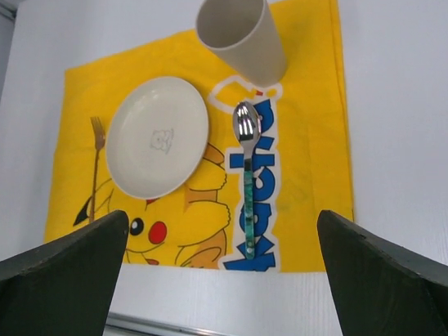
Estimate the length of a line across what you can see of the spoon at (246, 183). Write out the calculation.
True size ≈ 21.0 cm
Opposite edges: (246, 101), (246, 257)
Size in the image = 257 − 101 = 156 px
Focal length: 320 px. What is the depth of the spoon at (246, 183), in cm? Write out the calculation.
Distance = focal length × true size ÷ size in the image = 320 × 21.0 ÷ 156 = 43.1 cm
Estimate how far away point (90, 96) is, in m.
0.627
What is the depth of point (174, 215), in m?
0.485
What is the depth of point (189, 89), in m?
0.495
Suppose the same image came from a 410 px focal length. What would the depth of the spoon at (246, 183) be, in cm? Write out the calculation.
Distance = focal length × true size ÷ size in the image = 410 × 21.0 ÷ 156 = 55.2 cm
